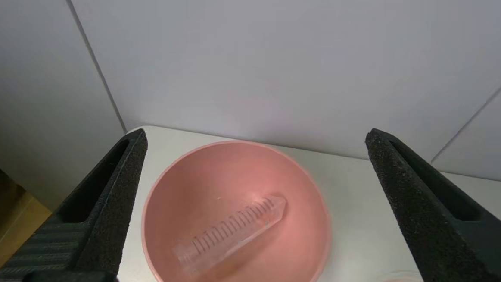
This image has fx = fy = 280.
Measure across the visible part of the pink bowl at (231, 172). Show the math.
Actual size ~ 14.7 cm
Edges: (142, 218), (329, 217)
Size in the image = sqrt((329 - 142)**2 + (218 - 217)**2) = 187 px
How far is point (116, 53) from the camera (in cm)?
29.1
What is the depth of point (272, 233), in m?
0.272
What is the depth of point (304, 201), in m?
0.250
